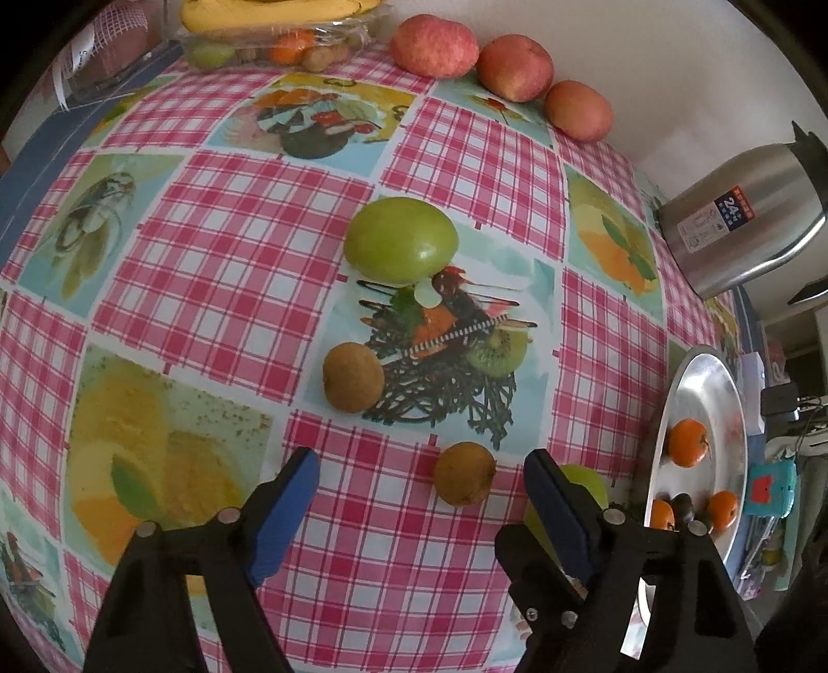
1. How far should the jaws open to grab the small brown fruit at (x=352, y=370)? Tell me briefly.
roughly 0.023 metres
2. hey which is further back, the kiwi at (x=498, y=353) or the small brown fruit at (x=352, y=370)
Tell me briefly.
The kiwi, I'd say.
